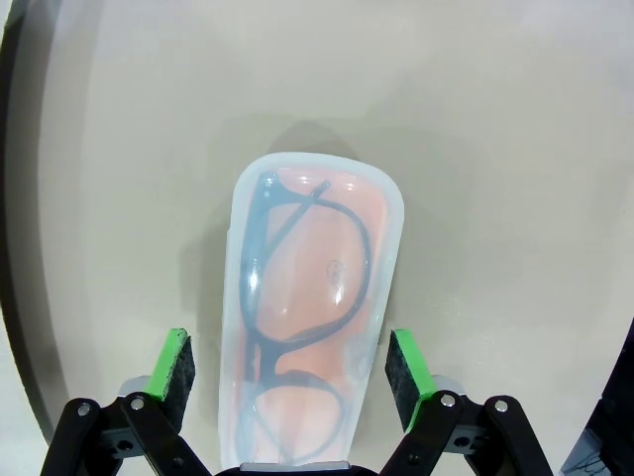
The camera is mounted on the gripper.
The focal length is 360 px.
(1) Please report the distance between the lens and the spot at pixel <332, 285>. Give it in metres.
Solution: 0.147 metres
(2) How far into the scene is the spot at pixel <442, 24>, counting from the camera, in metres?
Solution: 0.129 metres
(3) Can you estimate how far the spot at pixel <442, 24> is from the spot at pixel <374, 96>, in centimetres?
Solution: 4.8 centimetres
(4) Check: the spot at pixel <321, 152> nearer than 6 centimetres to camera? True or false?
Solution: false
